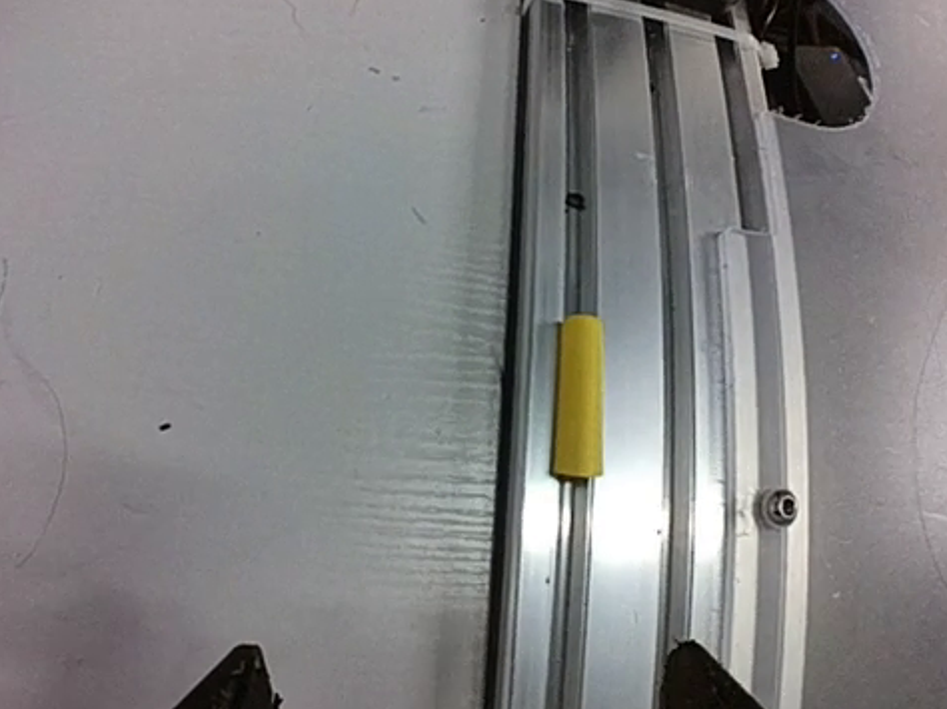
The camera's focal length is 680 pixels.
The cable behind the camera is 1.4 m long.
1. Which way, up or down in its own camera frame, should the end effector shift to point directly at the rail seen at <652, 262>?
Up
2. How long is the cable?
The cable is 1.4 m long.
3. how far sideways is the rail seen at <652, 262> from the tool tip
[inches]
Right 2.0 inches
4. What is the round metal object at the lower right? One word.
Bolt
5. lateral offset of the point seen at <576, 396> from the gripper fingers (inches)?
Right 1.0 inches
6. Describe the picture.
A yellow piece sits on a grooved silver metal rail lying on a pale grey surface, with dark gripper tips at the bottom edge.
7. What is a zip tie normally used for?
Fastening things together
